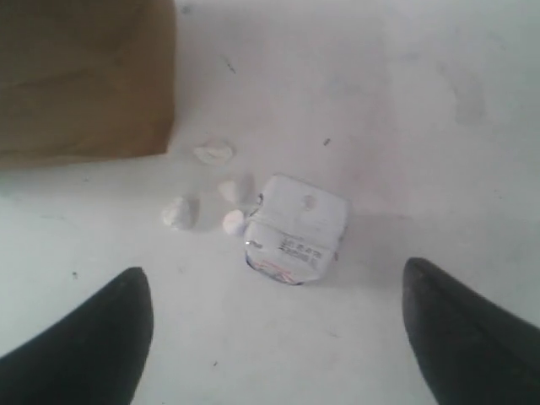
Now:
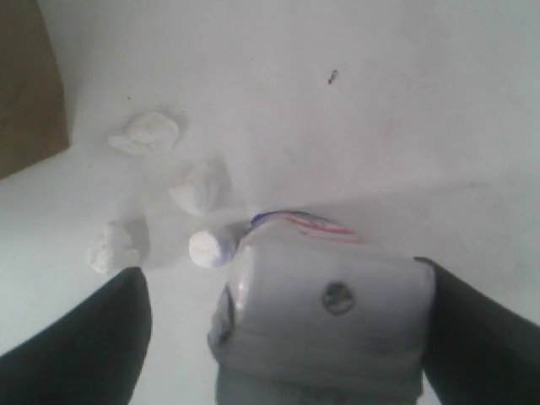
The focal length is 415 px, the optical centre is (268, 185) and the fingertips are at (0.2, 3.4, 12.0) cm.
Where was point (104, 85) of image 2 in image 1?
[195, 121]
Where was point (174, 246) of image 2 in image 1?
[214, 220]
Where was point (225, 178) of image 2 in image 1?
[252, 185]
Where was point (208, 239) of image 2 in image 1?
[238, 213]
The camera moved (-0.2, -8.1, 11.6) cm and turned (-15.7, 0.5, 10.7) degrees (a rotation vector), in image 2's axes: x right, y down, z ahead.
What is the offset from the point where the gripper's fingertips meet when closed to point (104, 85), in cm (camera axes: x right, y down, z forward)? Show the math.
Same point in image 1: (195, 121)
Lens distortion: small
Corrected for the turn = (195, 121) rotated by (15.7, -0.5, -10.7) degrees = (163, 14)
Shift in y = 14 - 85 = -71 px
Pixels from centre = 14 - 185 = -171 px
Depth = (focal length * move down - pixels from centre * move ahead) / shift = (415 * (-8.1) - (-171) * 11.6) / (-71) = (-3361.5 - (-1983.6)) / (-71) = -1377.9 / (-71) = 19.4 cm
Right of the camera = (x - centre x) * depth / focal length = (104 - 268) * 19.4 / 415 = -7.7 cm
Down from the camera = (y - centre y) * depth / focal length = (85 - 185) * 19.4 / 415 = -4.7 cm
From the fingertips = (right, down, depth) - fingertips = (-7.7, -4.7, 19.4) - (0.2, 3.4, 12.0) = (-7.9, -8.1, 7.4) cm
Is that point where the fingertips would close? no
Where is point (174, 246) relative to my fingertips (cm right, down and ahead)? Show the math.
Same point in image 1: (214, 220)
Lens distortion: small
Corrected for the turn = (214, 220) rotated by (15.7, -0.5, -10.7) degrees = (206, 116)
Shift in y = 116 - 246 = -130 px
Pixels from centre = 116 - 185 = -69 px
Depth = (focal length * move down - pixels from centre * move ahead) / shift = (415 * (-8.1) - (-69) * 11.6) / (-130) = (-3361.5 - (-800.4)) / (-130) = -2561.1 / (-130) = 19.7 cm
Right of the camera = (x - centre x) * depth / focal length = (174 - 268) * 19.7 / 415 = -4.5 cm
Down from the camera = (y - centre y) * depth / focal length = (246 - 185) * 19.7 / 415 = 2.9 cm
From the fingertips = (right, down, depth) - fingertips = (-4.5, 2.9, 19.7) - (0.2, 3.4, 12.0) = (-4.7, -0.5, 7.7) cm
Is that point where the fingertips would close? no
